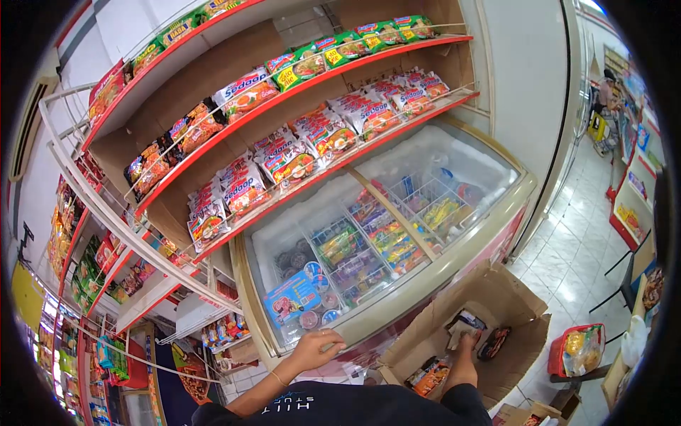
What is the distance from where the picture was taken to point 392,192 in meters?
0.96

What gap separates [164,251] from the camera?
0.79 meters

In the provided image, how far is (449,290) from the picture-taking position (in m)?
0.50

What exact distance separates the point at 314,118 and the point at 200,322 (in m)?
1.08

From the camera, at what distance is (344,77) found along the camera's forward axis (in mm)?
705

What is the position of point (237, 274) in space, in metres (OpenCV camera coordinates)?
(-0.352, 0.198, 0.686)

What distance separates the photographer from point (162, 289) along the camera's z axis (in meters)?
0.66

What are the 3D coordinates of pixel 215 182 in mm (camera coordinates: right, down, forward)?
(-443, -128, 689)

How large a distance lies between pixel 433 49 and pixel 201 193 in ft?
3.52

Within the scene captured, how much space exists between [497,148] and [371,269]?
71.7 centimetres

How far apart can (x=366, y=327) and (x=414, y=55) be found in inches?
41.56

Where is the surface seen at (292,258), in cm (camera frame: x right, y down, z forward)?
(-21.4, 18.7, 98.8)

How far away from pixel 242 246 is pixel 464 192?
3.021ft

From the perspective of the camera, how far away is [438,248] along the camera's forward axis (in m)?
0.59

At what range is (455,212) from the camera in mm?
807

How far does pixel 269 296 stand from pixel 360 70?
2.883 feet

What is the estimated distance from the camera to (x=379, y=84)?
2.400 feet

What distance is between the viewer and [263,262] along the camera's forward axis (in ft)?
2.77
